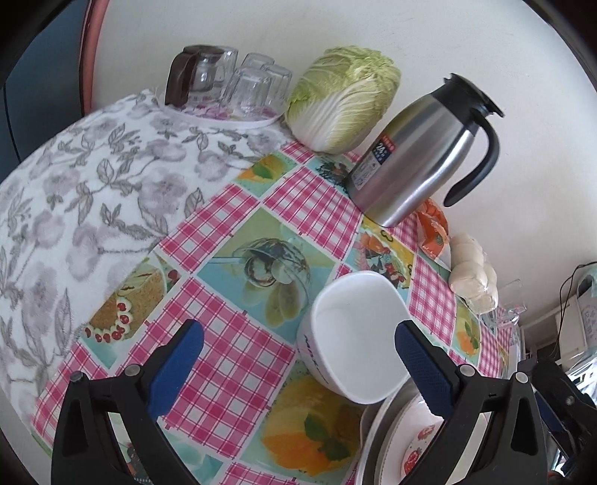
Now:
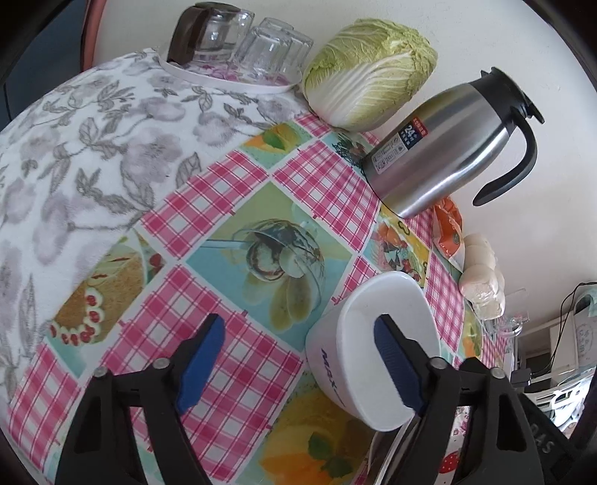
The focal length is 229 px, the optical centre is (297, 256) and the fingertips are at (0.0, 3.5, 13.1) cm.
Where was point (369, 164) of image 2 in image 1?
[350, 182]
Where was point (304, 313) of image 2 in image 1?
[294, 312]
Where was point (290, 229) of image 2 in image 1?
[279, 245]
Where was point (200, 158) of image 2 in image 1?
[202, 192]
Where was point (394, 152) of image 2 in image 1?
[369, 168]
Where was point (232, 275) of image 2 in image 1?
[233, 284]
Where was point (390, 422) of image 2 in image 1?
[371, 396]
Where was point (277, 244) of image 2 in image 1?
[269, 258]
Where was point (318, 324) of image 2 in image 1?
[303, 318]
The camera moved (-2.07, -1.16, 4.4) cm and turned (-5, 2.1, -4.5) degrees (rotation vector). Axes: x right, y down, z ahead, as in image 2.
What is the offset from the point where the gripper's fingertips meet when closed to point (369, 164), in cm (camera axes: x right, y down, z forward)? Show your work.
Same point in image 1: (350, 182)
Lens distortion: too large to triangulate
Depth ≈ 30.7 cm
Right of the camera ≈ 10.7 cm
Down from the camera ≈ -13.6 cm
From the fingertips = (right, down, depth) - fingertips = (10.7, -13.6, 30.7) - (0.0, 3.5, 13.1) = (10.7, -17.1, 17.6) cm
Is that point where the fingertips would close? no
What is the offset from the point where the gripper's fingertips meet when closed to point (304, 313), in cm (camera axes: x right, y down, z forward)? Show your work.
Same point in image 1: (294, 312)
Lens distortion: small
Corrected for the turn = (294, 312) rotated by (5, -2.1, 4.5) degrees = (282, 291)
Shift in x = 282 - 304 = -22 px
Pixels from centre = 282 - 297 = -15 px
Depth = (focal length * move right - pixels from centre * move ahead) / shift = (229 * (-2.07) - (-15) * 4.4) / (-22) = (-474.03 - (-66)) / (-22) = -408.03 / (-22) = 18.5 cm
Right of the camera = (x - centre x) * depth / focal length = (304 - 297) * 18.5 / 229 = 0.6 cm
Down from the camera = (y - centre y) * depth / focal length = (313 - 256) * 18.5 / 229 = 4.6 cm
From the fingertips = (right, down, depth) - fingertips = (0.6, 4.6, 18.5) - (0.0, 3.5, 13.1) = (0.6, 1.1, 5.4) cm
Is that point where the fingertips would close? no
